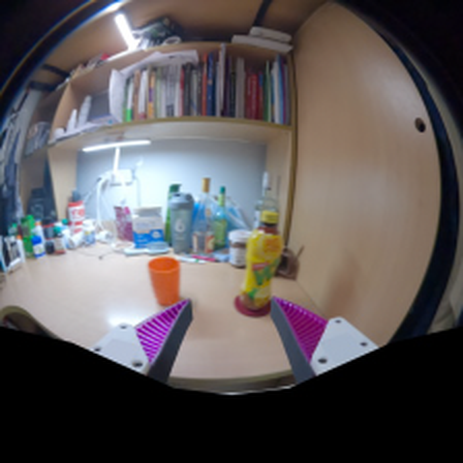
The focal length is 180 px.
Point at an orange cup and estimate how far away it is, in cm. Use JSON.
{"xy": [164, 286], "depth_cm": 34.3}
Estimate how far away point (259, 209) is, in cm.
61.6
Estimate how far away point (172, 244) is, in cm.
65.1
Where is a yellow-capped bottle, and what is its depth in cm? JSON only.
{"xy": [263, 249], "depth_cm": 30.5}
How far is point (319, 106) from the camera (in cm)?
35.3
